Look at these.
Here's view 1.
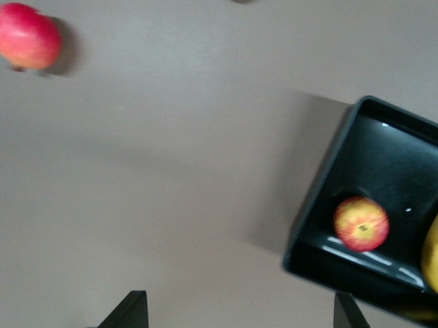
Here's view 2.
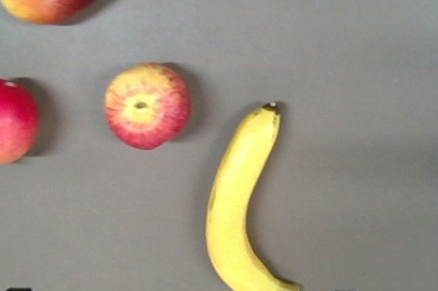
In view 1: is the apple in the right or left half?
right

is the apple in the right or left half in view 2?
left

